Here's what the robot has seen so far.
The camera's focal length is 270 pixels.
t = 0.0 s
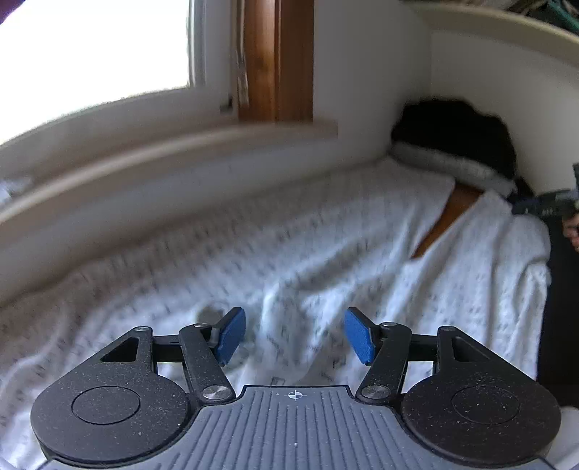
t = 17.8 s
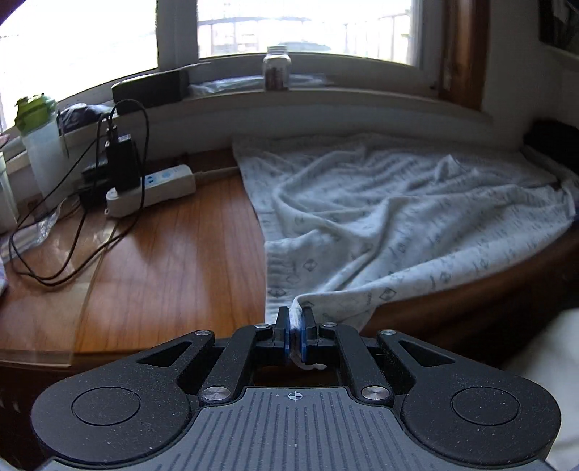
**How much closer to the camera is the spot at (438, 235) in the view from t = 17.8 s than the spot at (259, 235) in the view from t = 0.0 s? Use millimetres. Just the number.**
43

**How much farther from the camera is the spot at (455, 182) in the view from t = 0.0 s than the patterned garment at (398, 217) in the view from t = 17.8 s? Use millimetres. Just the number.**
237

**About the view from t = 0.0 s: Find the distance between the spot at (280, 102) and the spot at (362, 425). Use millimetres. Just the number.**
401

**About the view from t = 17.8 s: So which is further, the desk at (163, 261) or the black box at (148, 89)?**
black box

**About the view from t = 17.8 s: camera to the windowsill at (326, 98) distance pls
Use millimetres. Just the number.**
448

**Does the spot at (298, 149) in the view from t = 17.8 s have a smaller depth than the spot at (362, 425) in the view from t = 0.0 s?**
nope

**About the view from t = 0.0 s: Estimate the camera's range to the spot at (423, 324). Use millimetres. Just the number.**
186

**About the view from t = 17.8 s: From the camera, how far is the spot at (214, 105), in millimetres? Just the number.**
408

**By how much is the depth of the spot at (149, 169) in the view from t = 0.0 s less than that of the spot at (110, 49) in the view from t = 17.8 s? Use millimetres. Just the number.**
152

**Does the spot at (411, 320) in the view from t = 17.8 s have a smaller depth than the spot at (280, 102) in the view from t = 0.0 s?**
yep

